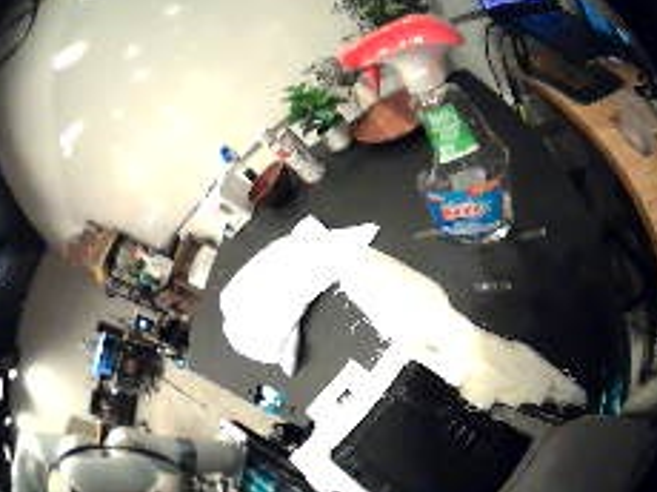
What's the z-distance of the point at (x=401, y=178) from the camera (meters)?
I'd estimate 0.43 meters.
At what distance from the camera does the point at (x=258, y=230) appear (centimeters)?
Approximately 74 centimeters.
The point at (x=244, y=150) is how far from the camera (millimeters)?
938 millimeters from the camera.
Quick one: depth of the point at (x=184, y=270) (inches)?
53 inches, roughly.
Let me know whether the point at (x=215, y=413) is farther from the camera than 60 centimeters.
Yes
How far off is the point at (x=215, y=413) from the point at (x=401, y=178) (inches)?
Close to 89 inches.
